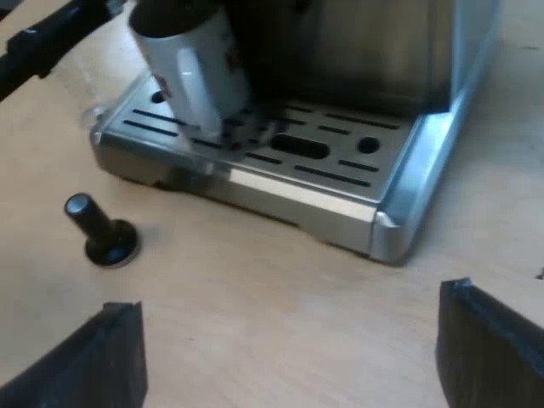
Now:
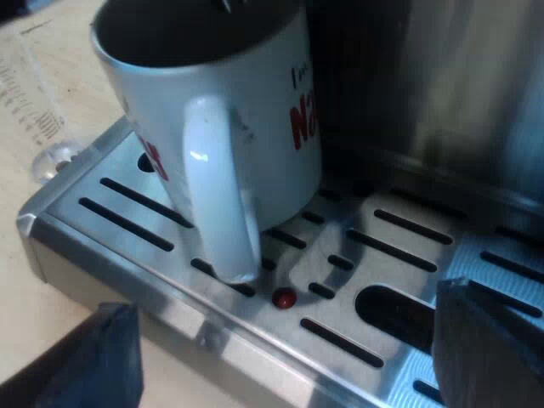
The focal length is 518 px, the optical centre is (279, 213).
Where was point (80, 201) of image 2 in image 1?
[123, 122]
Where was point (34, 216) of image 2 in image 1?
[100, 133]
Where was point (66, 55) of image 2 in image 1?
[83, 51]
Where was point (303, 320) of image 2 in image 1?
[246, 153]
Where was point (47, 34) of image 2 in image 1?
hidden
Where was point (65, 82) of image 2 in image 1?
[87, 68]
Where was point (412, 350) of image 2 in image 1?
[294, 155]
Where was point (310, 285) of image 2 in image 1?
[248, 139]
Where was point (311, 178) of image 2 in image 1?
[243, 90]
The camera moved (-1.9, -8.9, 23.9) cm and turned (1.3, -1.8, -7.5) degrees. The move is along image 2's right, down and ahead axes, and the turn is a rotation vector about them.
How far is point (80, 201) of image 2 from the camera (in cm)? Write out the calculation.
Same point in image 1: (123, 122)
Lens distortion: small
With the camera's turn undone = (123, 122) rotated by (-1.3, 1.8, 7.5) degrees = (153, 117)
Disparity in y = 117 − 201 = -84 px
Pixels from centre = 117 − 213 = -96 px
Depth = (focal length × move down − pixels from centre × move ahead) / disparity = (518 × (-8.9) − (-96) × 23.9) / (-84) = (-4610.2 − (-2294.4)) / (-84) = -2315.8 / (-84) = 27.6 cm
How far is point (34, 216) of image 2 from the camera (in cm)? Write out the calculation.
Same point in image 1: (100, 133)
Lens distortion: small
With the camera's turn undone = (100, 133) rotated by (-1.3, 1.8, 7.5) degrees = (130, 124)
Disparity in x = 130 − 34 = 96 px
Pixels from centre = 130 − 279 = -149 px
Depth = (focal length × move right − pixels from centre × move ahead) / disparity = (518 × (-1.9) − (-149) × 23.9) / 96 = (-984.2 − (-3561.1)) / 96 = 2576.9 / 96 = 26.8 cm
